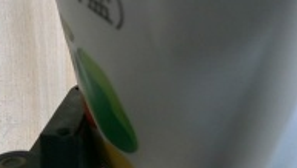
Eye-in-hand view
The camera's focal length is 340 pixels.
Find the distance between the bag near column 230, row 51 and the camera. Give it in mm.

approximately 46mm

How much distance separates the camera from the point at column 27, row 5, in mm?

approximately 176mm

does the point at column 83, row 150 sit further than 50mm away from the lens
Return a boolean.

true

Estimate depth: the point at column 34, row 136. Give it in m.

approximately 0.188m

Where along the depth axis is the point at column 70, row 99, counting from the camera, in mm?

approximately 93mm

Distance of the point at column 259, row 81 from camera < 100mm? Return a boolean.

true

